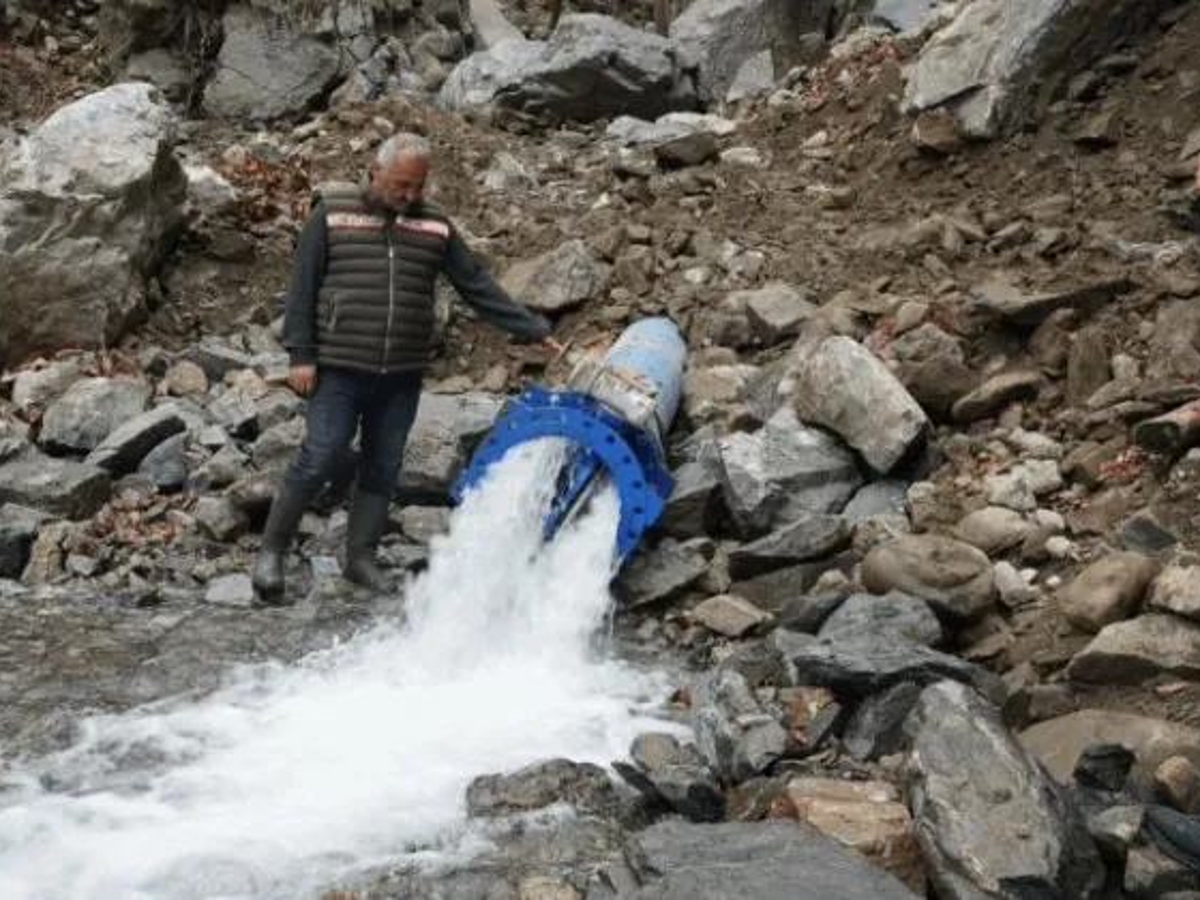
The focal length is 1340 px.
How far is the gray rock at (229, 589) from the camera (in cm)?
664.8
